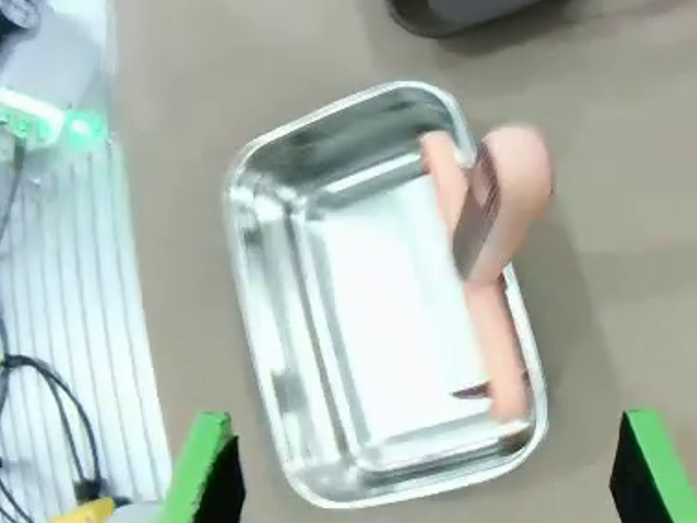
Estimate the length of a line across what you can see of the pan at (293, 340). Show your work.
True size ≈ 18.7 cm
Edge pixels: (325, 105), (432, 493)
Size in pixels = √((432 - 325)² + (493 - 105)²) = 402 px
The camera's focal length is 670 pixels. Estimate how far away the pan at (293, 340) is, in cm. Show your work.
Distance from the camera = focal length × true size / size in pixels = 670 × 18.7 / 402 = 31.2 cm
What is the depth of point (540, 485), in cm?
31.4
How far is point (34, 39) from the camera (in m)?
0.573
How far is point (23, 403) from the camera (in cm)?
63.2
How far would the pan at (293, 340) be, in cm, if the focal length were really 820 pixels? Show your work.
Distance from the camera = focal length × true size / size in pixels = 820 × 18.7 / 402 = 38.1 cm
